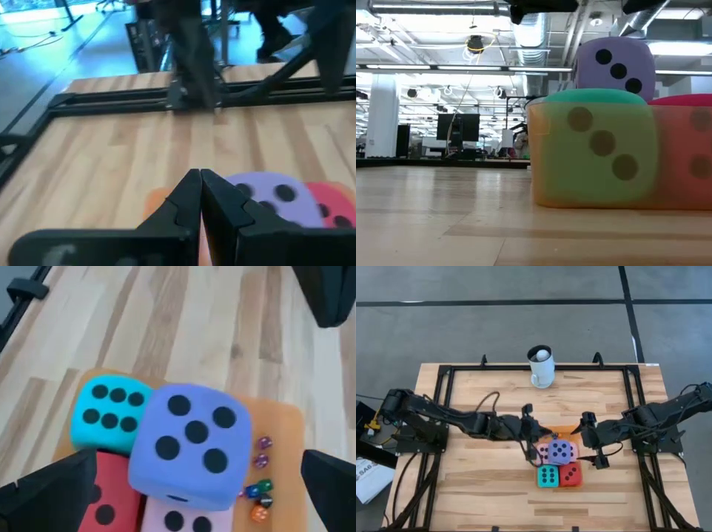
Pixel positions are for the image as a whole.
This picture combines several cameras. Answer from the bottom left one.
tcp to the purple die @ (191, 445) along the approach axis, how far
1: 5.5 inches
2: 2.9 inches
3: 19.6 inches
4: 10.4 inches
Answer: 2
Is my end effector aligned on the purple die @ (191, 445) inside 0.6 inches?
1: Yes
2: No
Answer: 2
